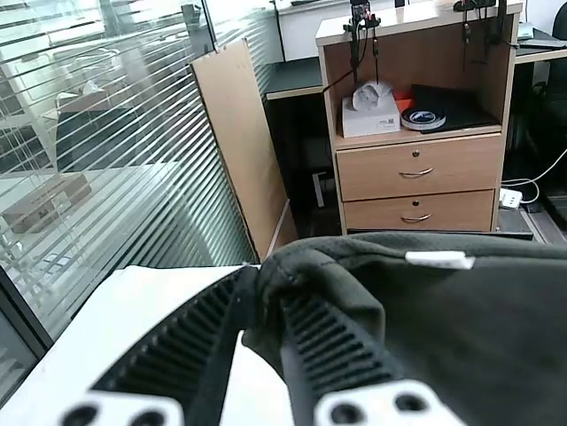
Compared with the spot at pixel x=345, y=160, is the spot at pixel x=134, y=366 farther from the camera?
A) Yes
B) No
B
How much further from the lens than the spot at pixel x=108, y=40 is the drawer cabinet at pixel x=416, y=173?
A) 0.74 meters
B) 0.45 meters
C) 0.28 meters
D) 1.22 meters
A
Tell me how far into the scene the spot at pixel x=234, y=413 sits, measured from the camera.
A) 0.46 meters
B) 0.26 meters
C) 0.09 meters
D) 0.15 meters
A
